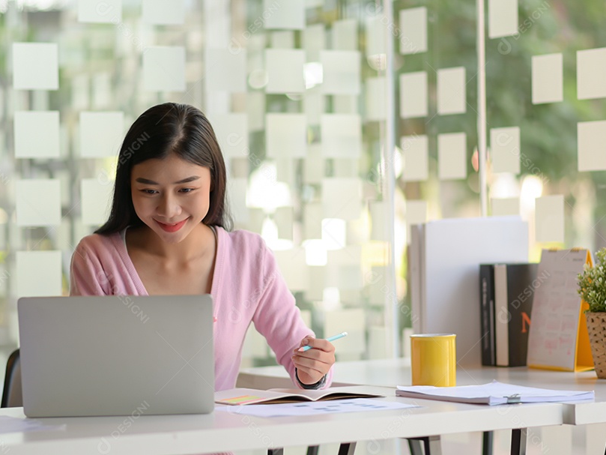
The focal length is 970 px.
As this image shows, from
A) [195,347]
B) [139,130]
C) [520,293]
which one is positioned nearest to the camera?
[195,347]

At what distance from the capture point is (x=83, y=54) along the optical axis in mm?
3278

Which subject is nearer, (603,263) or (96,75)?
(603,263)

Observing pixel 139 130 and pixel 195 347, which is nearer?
pixel 195 347

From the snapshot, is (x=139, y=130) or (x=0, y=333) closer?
(x=139, y=130)

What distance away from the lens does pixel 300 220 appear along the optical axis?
369 cm

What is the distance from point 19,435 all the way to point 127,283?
0.76m

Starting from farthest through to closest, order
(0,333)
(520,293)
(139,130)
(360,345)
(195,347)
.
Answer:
(360,345), (0,333), (520,293), (139,130), (195,347)

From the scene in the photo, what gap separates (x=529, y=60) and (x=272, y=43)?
38.7 inches

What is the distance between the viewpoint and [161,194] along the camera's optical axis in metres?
1.96

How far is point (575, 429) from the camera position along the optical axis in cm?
299

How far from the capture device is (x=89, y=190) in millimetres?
3269

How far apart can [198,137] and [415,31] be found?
76.6 inches

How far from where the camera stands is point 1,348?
10.3 feet

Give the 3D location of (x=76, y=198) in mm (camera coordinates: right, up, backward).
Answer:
(-759, 98, -3251)

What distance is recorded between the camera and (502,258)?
261 cm

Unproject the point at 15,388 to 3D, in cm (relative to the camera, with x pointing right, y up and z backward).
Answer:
(-66, -37, -224)

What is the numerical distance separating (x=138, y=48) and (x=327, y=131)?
0.82m

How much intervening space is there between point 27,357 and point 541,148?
2212mm

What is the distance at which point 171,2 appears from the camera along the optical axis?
11.2 feet

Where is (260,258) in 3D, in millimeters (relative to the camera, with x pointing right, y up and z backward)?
(-97, -71, -2198)

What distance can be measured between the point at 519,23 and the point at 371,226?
100 cm

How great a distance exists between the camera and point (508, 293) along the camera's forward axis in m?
2.50
